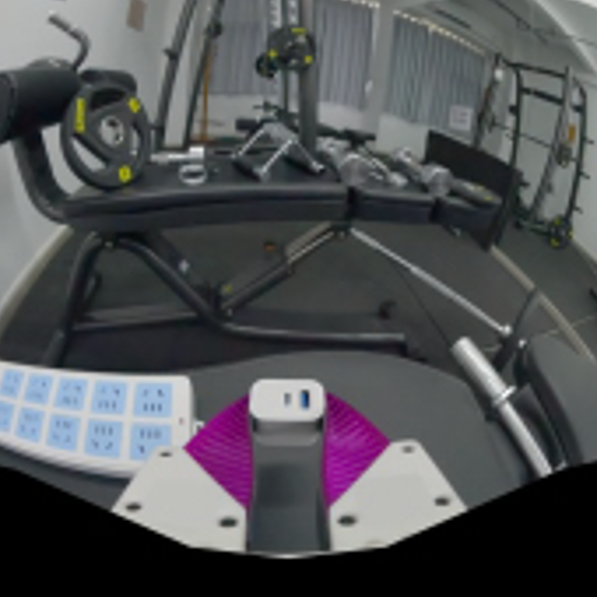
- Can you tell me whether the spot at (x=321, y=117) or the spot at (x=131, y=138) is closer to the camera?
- the spot at (x=131, y=138)
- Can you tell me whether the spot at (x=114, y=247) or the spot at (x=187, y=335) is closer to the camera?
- the spot at (x=114, y=247)
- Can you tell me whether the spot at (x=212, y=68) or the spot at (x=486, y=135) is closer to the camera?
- the spot at (x=212, y=68)
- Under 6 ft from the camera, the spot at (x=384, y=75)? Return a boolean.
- false
